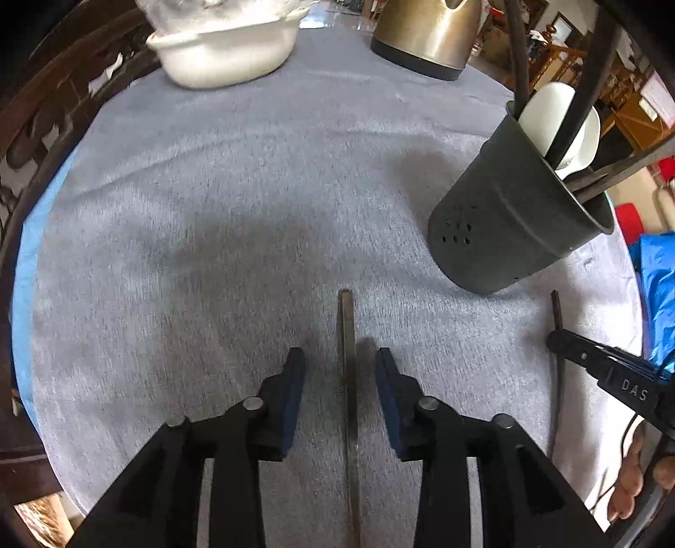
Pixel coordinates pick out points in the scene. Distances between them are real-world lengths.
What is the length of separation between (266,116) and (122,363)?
0.23 metres

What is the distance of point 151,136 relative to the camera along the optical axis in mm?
168

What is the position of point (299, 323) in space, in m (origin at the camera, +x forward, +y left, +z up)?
(0.139, 0.020, -0.018)

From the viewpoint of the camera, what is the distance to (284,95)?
205 millimetres

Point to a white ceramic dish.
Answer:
(220, 50)

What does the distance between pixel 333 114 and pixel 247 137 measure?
8.3 centimetres

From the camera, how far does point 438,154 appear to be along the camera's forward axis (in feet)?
0.67

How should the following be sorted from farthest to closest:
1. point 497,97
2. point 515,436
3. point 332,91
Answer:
point 497,97 > point 332,91 > point 515,436

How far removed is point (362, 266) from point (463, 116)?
27.3cm

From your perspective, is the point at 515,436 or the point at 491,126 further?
the point at 491,126

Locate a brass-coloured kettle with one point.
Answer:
(426, 38)

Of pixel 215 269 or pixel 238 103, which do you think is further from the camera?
pixel 238 103

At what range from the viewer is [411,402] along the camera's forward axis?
0.09 metres

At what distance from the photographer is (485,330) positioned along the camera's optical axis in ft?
0.51

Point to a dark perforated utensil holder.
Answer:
(506, 219)

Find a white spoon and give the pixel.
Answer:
[546,116]

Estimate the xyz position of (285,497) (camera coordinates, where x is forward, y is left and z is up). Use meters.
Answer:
(0.107, 0.028, -0.115)

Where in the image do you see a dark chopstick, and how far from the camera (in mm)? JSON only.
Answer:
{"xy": [345, 320], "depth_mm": 140}

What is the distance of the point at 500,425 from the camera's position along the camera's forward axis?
0.07 meters

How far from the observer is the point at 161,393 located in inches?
4.47

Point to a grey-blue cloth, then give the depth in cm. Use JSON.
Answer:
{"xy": [236, 202], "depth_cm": 15.7}

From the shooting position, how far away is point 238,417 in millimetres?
72
